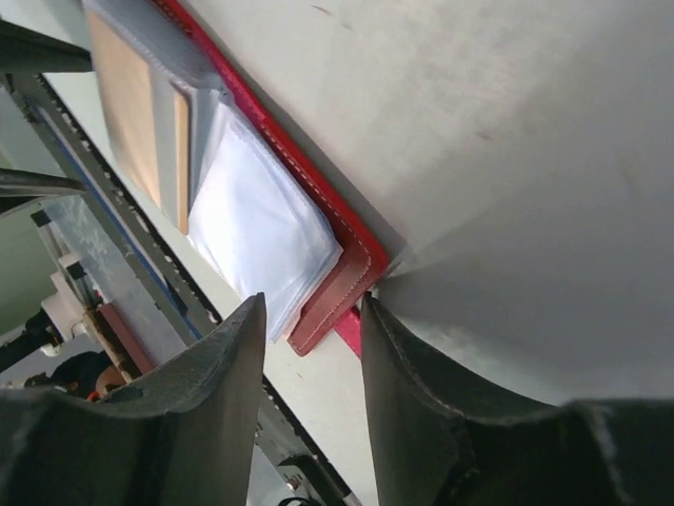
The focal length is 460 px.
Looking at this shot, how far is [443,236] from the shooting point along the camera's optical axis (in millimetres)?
113

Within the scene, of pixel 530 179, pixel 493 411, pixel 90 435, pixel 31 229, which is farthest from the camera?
pixel 31 229

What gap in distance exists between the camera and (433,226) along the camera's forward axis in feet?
0.376

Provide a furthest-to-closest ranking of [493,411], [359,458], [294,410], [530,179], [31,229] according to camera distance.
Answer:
[31,229]
[294,410]
[359,458]
[530,179]
[493,411]

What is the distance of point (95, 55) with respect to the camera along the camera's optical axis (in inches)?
6.46

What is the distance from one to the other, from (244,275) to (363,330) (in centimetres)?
6.1

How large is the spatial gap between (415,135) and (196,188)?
0.311 feet

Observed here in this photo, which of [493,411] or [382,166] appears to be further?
[382,166]

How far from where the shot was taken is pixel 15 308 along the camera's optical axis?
1847mm

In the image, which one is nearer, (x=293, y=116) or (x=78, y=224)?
(x=293, y=116)

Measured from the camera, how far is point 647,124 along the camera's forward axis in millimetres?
71

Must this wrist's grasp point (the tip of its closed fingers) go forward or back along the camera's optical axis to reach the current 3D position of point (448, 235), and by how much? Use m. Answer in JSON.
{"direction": "back", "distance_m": 0.037}

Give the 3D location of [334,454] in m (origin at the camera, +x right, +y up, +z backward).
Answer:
(-0.002, -0.120, -0.270)

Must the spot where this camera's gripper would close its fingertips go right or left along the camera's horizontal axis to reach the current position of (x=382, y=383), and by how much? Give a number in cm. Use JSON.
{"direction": "right", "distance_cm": 1.8}

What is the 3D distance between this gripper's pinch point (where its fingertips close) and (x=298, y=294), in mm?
7

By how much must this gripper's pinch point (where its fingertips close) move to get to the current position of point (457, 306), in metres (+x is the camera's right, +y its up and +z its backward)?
(0.041, 0.003, 0.026)

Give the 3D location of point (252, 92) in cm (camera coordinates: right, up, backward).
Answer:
(-2.7, 5.0, -14.1)

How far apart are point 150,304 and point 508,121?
0.425 metres

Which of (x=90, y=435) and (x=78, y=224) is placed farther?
(x=78, y=224)

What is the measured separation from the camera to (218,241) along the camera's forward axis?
17.6 cm

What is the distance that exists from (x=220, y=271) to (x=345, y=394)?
0.265 ft

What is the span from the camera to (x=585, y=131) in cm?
7.8

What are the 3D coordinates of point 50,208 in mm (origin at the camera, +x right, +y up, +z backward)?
(-463, 72, -707)

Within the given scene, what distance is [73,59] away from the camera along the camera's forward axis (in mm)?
202

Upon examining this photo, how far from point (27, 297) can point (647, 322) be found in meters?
2.237

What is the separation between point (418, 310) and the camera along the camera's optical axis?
0.136 metres

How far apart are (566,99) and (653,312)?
0.042 m
